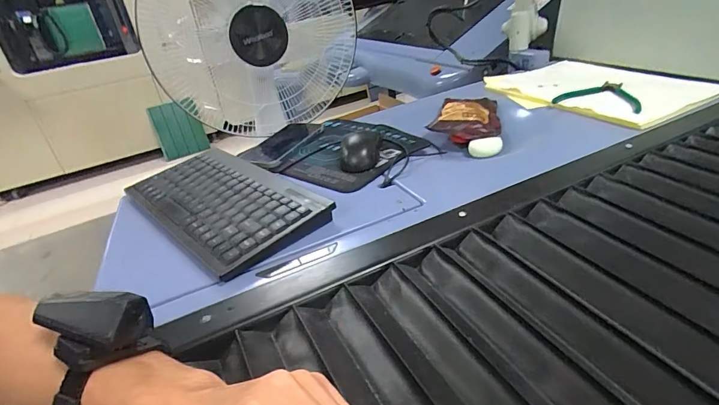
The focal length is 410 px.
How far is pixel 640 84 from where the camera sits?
0.72 m

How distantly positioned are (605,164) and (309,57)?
1696mm

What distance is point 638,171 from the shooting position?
0.48 m

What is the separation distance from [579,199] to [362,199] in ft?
0.80

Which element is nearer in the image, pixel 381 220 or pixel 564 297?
pixel 564 297

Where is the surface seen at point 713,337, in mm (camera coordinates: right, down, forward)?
(249, 95, 286)

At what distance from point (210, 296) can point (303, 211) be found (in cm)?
12.7

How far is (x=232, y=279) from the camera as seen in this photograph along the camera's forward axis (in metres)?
0.39

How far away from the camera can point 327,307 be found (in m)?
0.37

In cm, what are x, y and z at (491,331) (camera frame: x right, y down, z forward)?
(10.8, 10.5, 33.2)

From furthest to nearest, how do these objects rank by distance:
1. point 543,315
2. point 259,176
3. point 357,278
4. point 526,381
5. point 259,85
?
point 259,85, point 259,176, point 357,278, point 543,315, point 526,381

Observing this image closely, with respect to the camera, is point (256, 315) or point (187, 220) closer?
point (256, 315)

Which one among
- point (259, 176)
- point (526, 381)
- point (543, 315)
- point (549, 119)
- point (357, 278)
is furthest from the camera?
point (549, 119)

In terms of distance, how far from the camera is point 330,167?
58.5cm

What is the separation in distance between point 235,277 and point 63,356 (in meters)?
0.16

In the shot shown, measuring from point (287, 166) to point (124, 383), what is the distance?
396mm

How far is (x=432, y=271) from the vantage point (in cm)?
39.3

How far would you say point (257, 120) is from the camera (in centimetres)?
106.4

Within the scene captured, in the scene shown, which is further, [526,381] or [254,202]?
[254,202]

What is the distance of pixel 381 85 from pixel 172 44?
1.15 meters

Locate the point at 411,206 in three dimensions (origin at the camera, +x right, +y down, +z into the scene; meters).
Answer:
(0.060, 0.005, 0.474)

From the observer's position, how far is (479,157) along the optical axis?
59.3 cm

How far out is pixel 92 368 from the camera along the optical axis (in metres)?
0.24
